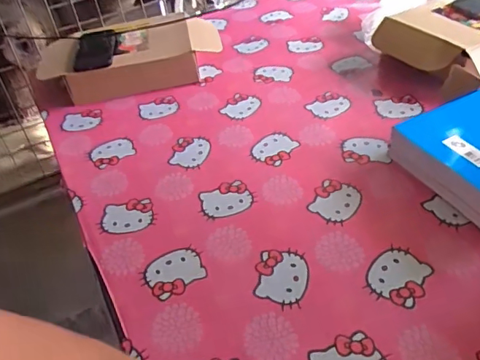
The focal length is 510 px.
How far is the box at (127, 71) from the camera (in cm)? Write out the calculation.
Opposite edges: (32, 79), (223, 49)
True size ≈ 42.0 cm
Size in the image = √((223 - 32)² + (79 - 49)²) = 193 px
Depth = focal length · true size / size in the image = 510 · 42.0 / 193 = 111.0 cm
